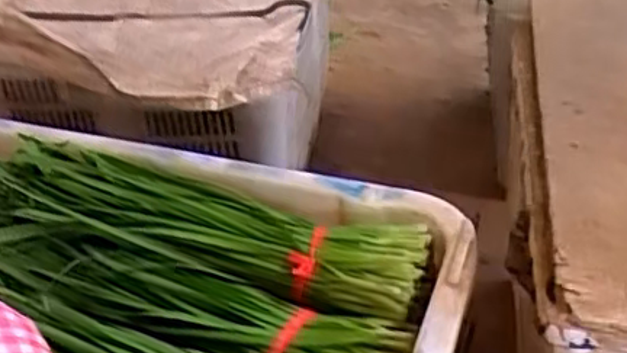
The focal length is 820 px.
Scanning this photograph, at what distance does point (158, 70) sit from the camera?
3.143ft

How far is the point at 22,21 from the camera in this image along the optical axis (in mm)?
985

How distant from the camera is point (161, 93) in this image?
0.93 metres

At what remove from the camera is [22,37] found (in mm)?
984

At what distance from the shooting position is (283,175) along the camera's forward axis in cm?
73.1

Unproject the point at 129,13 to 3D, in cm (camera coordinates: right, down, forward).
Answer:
(-23.3, -20.7, 103.7)

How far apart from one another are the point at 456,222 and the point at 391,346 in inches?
4.81

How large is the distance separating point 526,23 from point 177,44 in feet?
1.52

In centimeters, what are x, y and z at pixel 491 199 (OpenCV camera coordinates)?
(28.8, 3.7, 132.0)

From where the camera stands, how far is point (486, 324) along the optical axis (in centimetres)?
112.9

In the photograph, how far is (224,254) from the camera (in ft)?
2.23

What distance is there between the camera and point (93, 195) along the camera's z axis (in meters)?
0.72

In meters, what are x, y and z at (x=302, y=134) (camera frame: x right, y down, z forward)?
(-0.016, -0.064, 1.234)

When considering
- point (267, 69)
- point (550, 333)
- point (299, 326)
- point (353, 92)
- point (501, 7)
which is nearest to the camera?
point (550, 333)

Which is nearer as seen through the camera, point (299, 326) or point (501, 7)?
point (299, 326)

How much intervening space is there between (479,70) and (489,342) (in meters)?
0.64

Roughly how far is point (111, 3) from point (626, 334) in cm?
80.9

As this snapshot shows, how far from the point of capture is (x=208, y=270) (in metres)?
0.68

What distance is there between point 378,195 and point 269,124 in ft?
1.48

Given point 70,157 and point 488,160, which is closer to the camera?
point 70,157

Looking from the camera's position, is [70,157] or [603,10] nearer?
[70,157]

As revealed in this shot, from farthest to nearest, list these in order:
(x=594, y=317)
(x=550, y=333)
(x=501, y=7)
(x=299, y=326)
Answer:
(x=501, y=7), (x=299, y=326), (x=550, y=333), (x=594, y=317)

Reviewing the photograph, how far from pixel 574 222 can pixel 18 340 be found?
38.2cm
